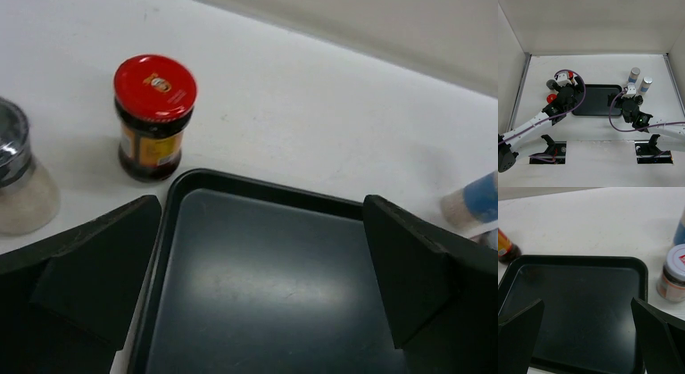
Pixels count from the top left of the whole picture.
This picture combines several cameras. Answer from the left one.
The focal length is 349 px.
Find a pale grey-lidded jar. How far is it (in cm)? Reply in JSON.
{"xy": [15, 168], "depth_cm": 23.9}
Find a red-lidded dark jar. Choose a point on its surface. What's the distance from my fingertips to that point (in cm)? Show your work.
Where the fingertips would meet: at (259, 204), depth ≈ 14.9 cm
Red-lidded dark jar: at (155, 115), depth ≈ 27.4 cm
Forward = object depth - fingertip depth = 27.4 - 14.9 = 12.5 cm
Right of the fingertips ≈ -8.7 cm
Down from the fingertips ≈ -5.5 cm
Straight-line distance = √(forward² + right² + down²) = √(12.5² + (-8.7)² + (-5.5)²) = 16.2 cm
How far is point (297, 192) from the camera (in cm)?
41.3
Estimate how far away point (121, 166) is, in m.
0.379
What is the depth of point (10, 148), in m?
0.229
